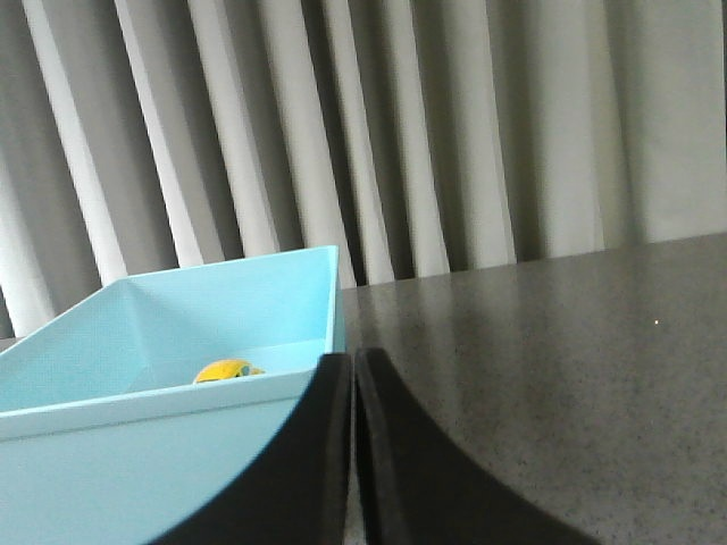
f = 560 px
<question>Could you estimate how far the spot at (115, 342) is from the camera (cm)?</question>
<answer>~54.2 cm</answer>
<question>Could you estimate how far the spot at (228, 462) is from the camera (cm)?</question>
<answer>~29.7 cm</answer>
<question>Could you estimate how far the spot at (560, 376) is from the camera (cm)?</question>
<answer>~45.0 cm</answer>
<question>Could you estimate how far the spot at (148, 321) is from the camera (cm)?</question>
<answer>~59.4 cm</answer>
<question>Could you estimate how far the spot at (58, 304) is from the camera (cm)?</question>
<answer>~80.2 cm</answer>
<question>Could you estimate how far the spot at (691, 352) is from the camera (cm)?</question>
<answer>~45.3 cm</answer>
